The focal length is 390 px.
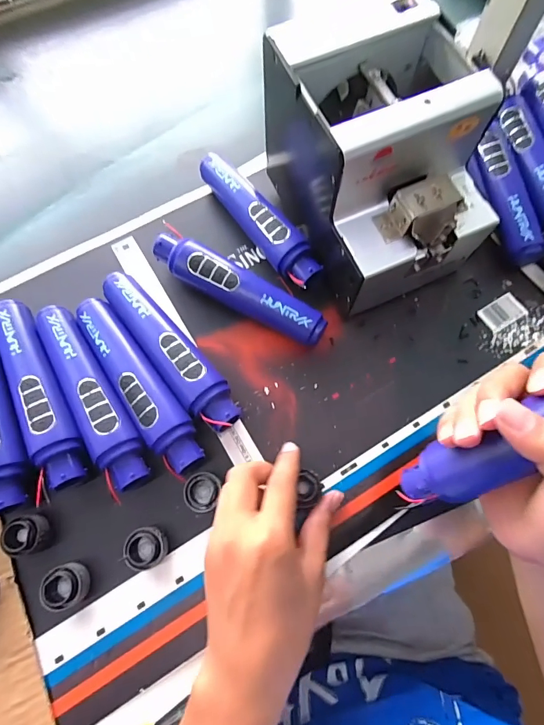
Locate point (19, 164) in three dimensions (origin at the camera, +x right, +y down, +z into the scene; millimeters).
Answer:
(-289, -227, 452)

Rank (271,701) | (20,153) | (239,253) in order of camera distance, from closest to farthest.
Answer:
(271,701) < (239,253) < (20,153)

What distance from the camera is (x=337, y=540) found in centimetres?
31.5

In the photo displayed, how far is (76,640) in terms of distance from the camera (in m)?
0.292

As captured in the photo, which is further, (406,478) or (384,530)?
(384,530)

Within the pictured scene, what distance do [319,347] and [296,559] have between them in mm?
182

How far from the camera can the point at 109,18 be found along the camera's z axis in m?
0.526

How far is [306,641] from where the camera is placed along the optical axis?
0.251 meters

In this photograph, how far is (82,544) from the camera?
319mm

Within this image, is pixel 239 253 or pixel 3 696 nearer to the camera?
pixel 3 696

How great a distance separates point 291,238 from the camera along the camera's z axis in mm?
361

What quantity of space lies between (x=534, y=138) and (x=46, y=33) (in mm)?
600

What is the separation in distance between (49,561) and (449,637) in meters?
0.380

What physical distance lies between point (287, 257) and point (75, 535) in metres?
0.297

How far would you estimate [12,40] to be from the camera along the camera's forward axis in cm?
50.8

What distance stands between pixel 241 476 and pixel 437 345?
0.710ft

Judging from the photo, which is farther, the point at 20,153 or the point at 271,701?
the point at 20,153

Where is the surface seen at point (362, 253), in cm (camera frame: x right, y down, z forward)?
(7.0, -8.4, 30.5)

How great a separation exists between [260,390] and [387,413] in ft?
0.374

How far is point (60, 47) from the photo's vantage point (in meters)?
0.509

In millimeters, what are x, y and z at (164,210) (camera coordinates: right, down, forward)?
(-112, -158, 412)

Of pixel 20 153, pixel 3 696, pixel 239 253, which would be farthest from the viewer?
pixel 20 153

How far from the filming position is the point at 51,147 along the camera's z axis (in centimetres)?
47.2
